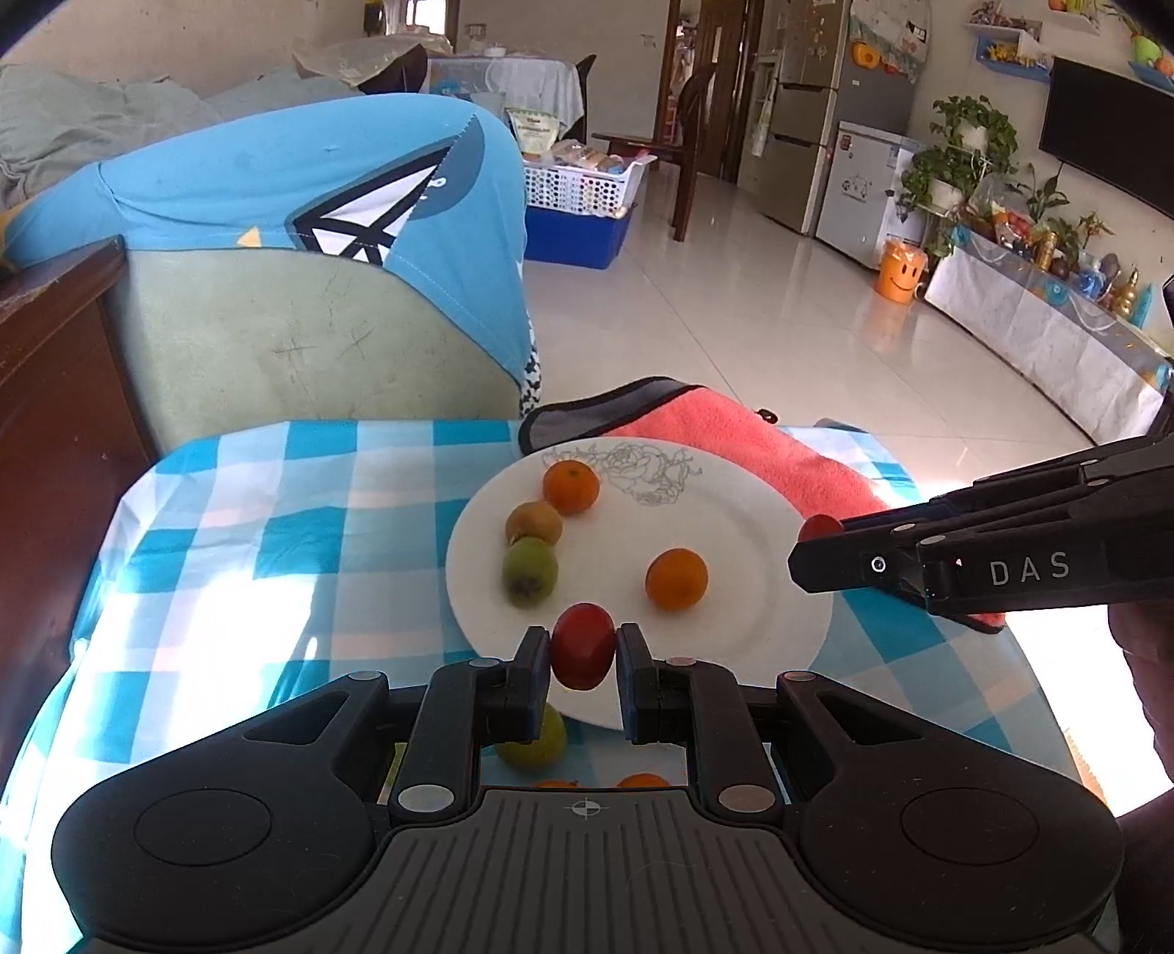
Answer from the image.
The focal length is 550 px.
**will need to grip the orange at (674,584), how wide is it
(A) 0.03 m
(B) 0.02 m**
A

**What's the grasp width for the green fruit at (532,568)?
(A) 0.01 m
(B) 0.03 m**
B

**closer to camera: the green fruit at (532,568) or the white plate at (666,494)?
(A) the white plate
(B) the green fruit**
B

